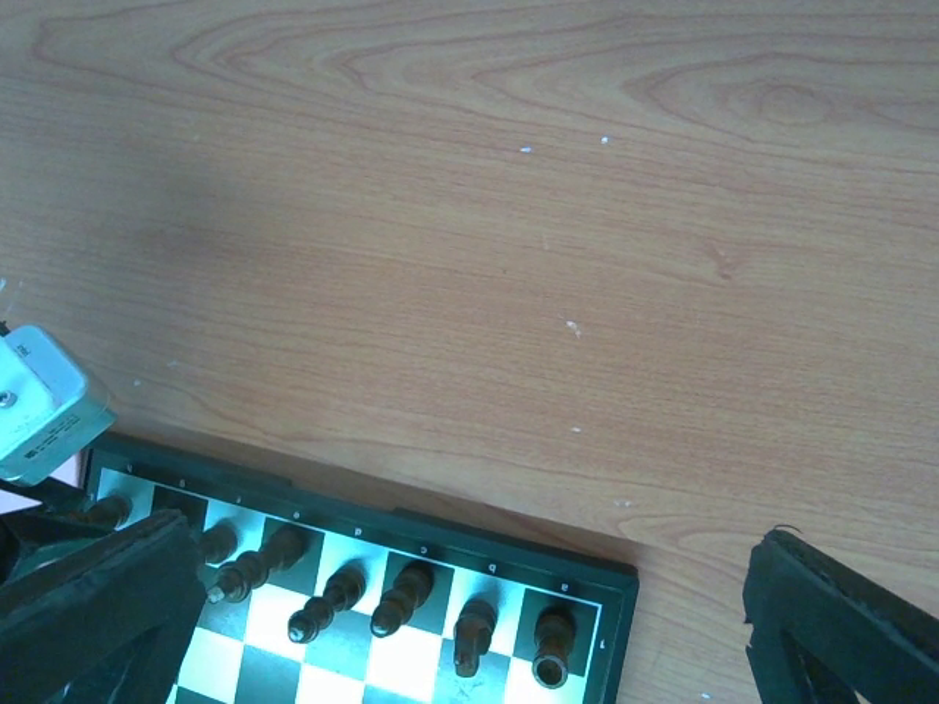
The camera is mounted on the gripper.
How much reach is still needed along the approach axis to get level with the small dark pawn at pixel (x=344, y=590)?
10.7 centimeters from the fingertips.

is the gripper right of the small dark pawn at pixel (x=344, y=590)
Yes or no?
Yes.

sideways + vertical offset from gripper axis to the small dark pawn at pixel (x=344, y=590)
It's 5.8 centimeters left and 13.0 centimeters down.

